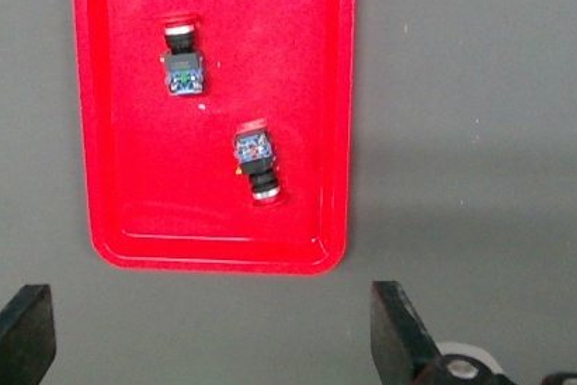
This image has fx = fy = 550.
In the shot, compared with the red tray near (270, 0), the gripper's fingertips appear lower.
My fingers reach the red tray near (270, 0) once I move 31 millimetres right, 138 millimetres up and 378 millimetres forward.
